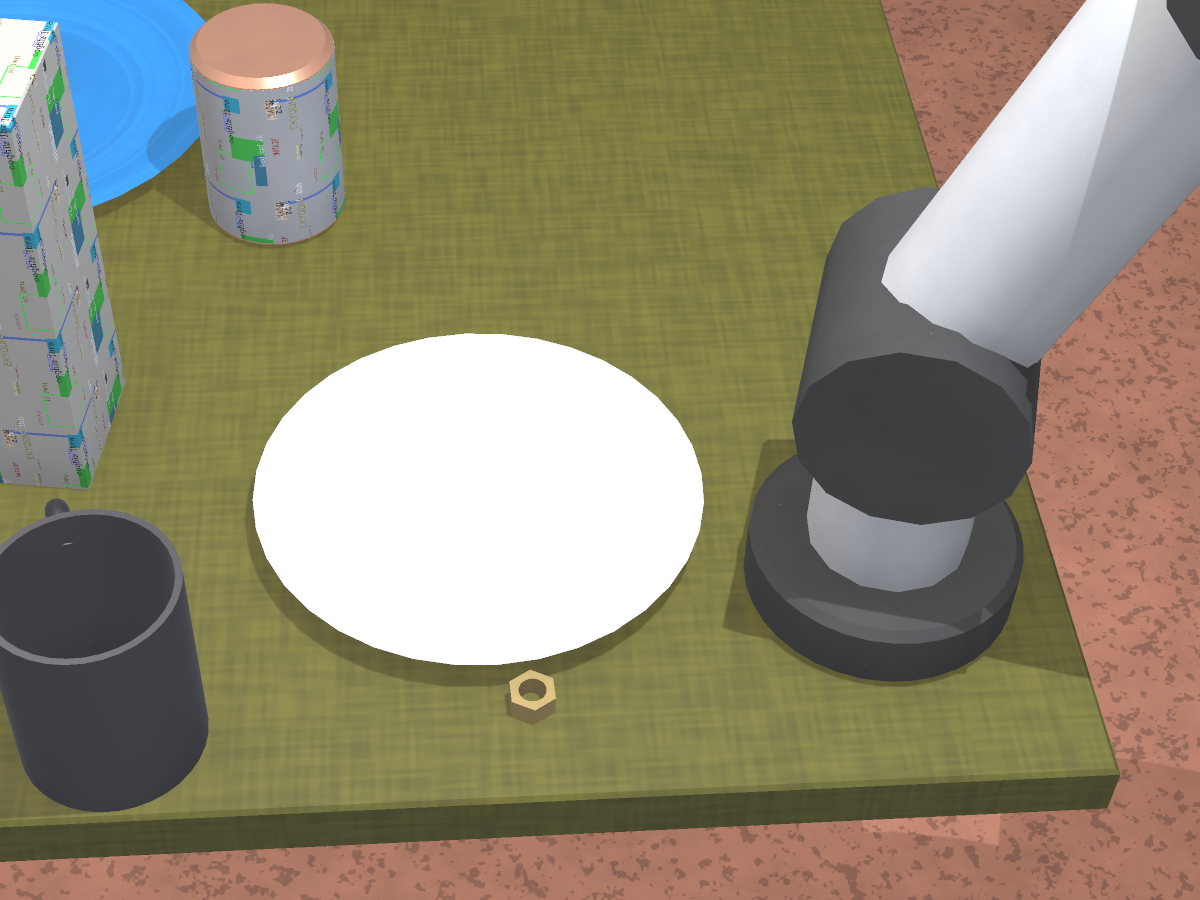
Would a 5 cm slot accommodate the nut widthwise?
Yes

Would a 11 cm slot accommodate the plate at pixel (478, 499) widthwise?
No

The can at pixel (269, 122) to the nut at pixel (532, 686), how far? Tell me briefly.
Just about 33.5 cm.

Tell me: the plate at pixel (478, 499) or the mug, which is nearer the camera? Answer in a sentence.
I'd say the mug.

